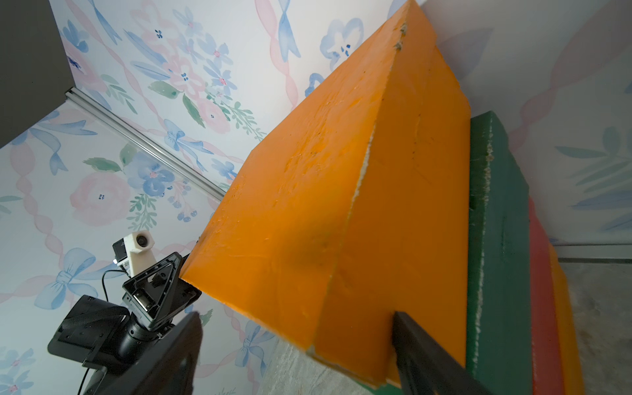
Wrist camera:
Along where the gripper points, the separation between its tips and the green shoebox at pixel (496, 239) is 77 mm.
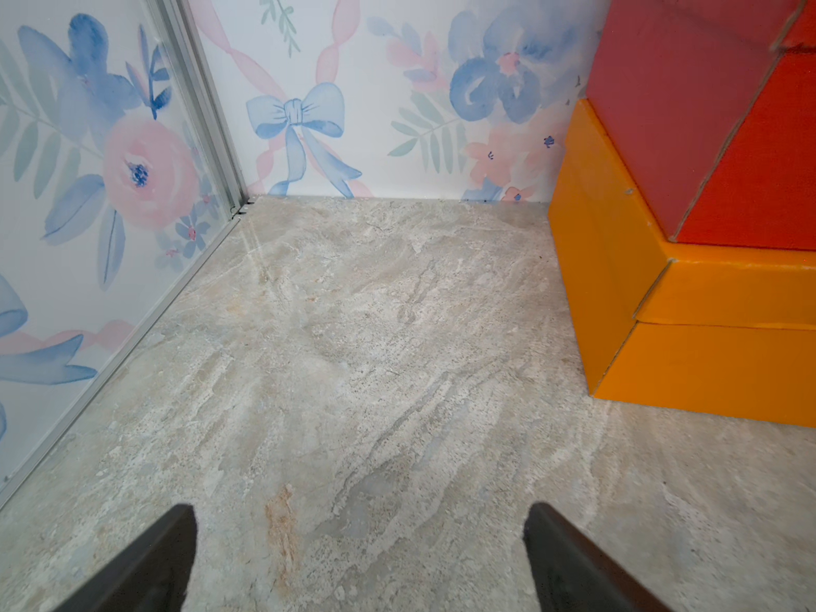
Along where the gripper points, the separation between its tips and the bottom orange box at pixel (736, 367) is 108 mm.
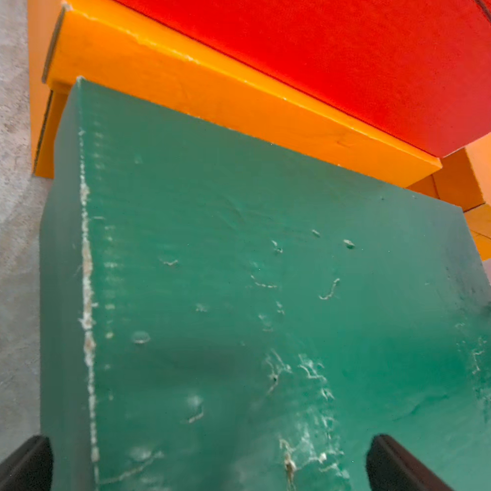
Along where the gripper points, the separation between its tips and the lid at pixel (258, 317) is 41 mm.
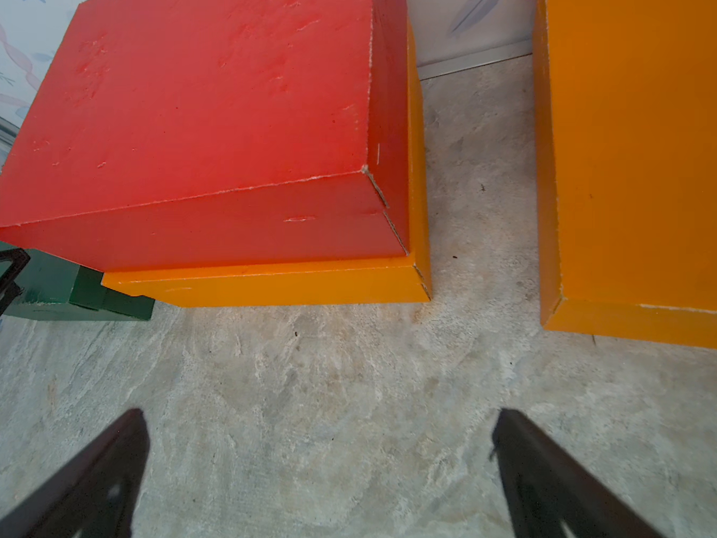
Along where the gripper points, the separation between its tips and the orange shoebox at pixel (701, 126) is 165 mm.
